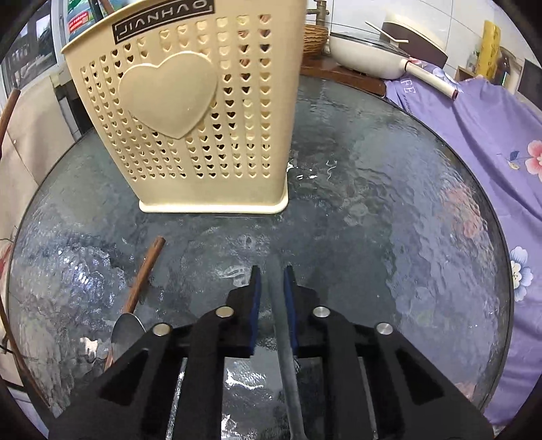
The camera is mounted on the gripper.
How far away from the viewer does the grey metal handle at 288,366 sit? From where the picture was taken, the grey metal handle at 288,366 is about 0.098 metres away.
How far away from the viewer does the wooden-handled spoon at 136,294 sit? From where the picture was taken, the wooden-handled spoon at 136,294 is about 0.117 metres away.
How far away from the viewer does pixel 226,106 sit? From where the picture was taken, pixel 226,106 is about 0.093 metres away.
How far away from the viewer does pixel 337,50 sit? From where the picture was taken, pixel 337,50 is about 0.479 metres away.
